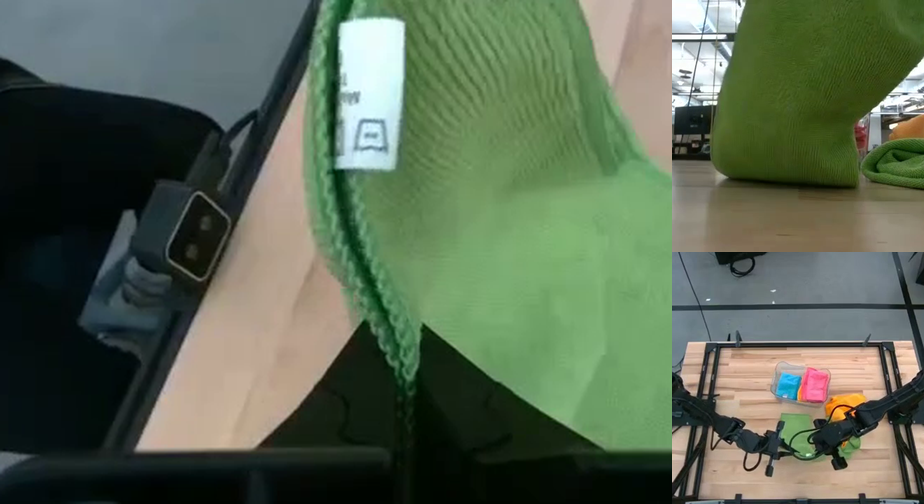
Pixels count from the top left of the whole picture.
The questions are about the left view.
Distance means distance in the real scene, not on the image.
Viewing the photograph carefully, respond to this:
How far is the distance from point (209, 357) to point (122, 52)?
1.59 metres

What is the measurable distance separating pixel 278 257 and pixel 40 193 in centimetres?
45.9

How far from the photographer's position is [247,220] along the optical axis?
0.34m

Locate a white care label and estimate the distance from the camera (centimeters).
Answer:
(367, 118), 8.7 centimeters

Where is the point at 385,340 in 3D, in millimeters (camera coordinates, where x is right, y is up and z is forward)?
(8, -15, 90)

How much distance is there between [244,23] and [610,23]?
1.41 metres

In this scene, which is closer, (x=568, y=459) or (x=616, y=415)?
(x=568, y=459)

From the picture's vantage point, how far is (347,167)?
0.287 ft

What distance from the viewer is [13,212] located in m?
0.64

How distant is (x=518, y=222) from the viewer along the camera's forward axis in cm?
26.9

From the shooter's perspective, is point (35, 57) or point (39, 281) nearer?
point (39, 281)

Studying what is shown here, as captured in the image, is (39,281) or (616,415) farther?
(39,281)

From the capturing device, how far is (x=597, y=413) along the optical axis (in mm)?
247

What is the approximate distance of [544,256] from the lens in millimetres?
268

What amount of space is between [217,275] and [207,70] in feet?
4.41

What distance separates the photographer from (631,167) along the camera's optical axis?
0.28m

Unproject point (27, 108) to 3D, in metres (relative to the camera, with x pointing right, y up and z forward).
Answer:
(-0.373, 0.174, 0.652)

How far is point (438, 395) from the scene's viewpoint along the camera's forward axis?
7.2cm
